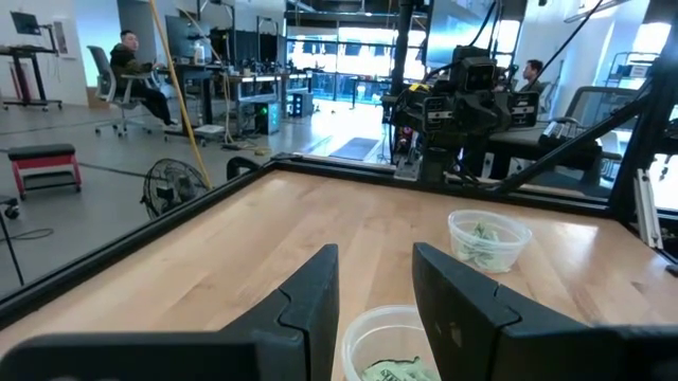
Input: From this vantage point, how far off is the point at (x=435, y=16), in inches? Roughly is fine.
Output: 46 inches
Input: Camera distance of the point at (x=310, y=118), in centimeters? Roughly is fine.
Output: 520 centimeters
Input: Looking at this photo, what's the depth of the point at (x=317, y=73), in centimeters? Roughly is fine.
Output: 475 centimeters
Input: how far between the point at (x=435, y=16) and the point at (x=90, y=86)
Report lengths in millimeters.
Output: 5831 millimeters
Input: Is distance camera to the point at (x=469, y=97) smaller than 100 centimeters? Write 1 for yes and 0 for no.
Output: 1
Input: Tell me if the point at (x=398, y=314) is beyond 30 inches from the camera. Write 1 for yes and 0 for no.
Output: 0
